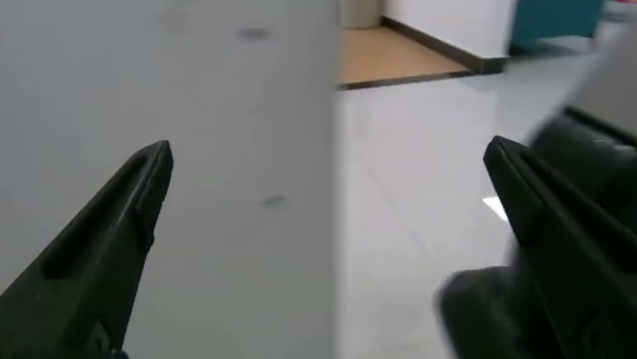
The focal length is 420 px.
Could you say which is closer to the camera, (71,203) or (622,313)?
(622,313)

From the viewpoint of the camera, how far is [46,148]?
323 mm

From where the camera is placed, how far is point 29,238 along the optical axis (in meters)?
0.35

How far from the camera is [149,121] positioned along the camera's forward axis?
0.34 metres

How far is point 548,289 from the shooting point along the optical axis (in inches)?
3.90

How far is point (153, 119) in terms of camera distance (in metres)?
0.34

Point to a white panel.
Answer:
(115,59)

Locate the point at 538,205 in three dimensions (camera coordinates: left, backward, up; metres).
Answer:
(-0.053, -0.101, -0.006)

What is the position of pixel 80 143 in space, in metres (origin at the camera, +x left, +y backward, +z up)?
(0.195, -0.330, 0.030)

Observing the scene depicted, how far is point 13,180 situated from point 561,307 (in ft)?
1.25

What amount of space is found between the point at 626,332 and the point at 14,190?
1.300 feet

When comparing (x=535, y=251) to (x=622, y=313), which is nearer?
(x=622, y=313)

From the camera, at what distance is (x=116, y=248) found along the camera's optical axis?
86 millimetres

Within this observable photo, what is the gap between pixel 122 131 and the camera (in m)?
0.34

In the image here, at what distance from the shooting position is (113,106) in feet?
1.06

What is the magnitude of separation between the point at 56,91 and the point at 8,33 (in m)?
0.05

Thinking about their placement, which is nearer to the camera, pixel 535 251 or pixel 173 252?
pixel 535 251

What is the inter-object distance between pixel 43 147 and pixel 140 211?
0.29 m
